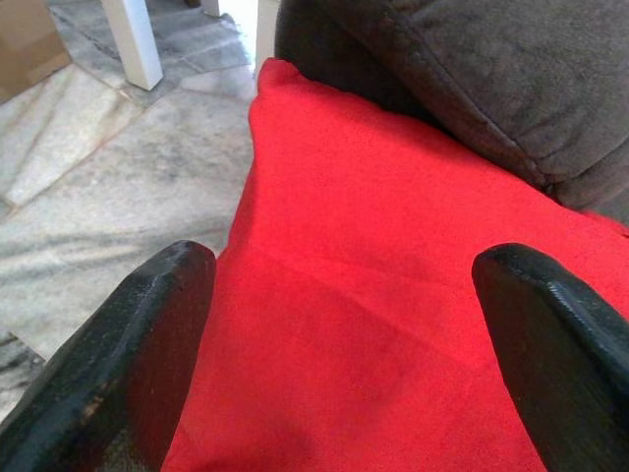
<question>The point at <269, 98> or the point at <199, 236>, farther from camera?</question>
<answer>The point at <199, 236>.</answer>
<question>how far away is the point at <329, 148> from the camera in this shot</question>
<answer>23.0 cm.</answer>
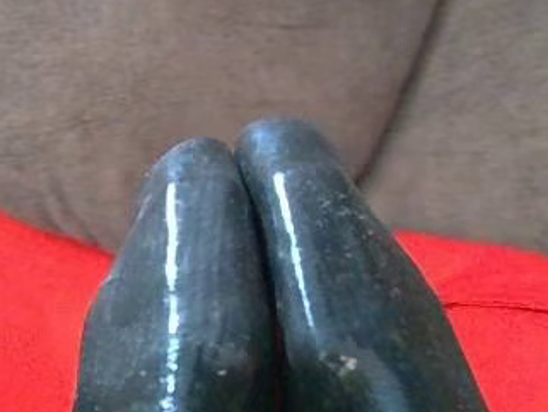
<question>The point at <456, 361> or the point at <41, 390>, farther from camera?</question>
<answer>The point at <41, 390>.</answer>
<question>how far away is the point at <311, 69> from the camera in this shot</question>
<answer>25.1 cm.</answer>
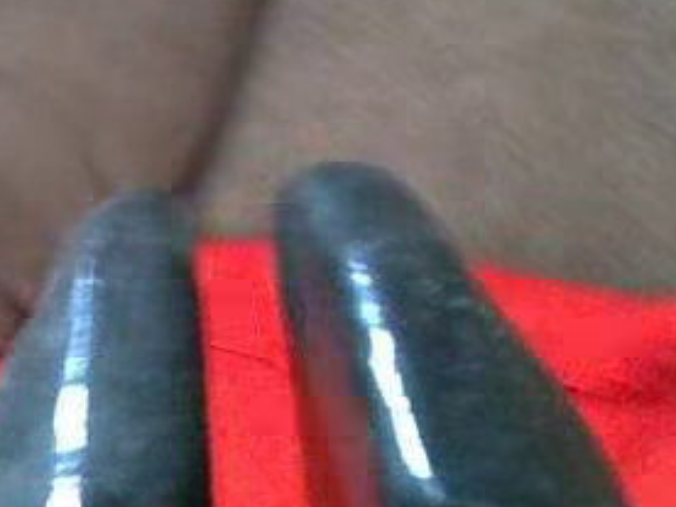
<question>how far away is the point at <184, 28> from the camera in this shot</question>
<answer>21.1 cm.</answer>
